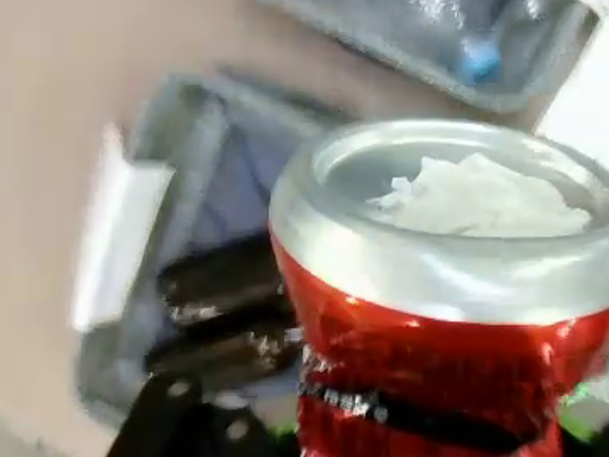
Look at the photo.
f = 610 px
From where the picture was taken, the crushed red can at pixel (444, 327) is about 9.9 cm away.
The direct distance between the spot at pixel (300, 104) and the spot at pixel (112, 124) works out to 15.5 cm.
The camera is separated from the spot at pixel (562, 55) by 33.1 cm.
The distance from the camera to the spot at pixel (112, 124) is 47.6 cm.
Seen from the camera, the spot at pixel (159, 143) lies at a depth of 41.6 cm.
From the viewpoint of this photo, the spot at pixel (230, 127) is 45.7 cm away.
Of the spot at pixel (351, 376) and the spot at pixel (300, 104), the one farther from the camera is the spot at pixel (300, 104).
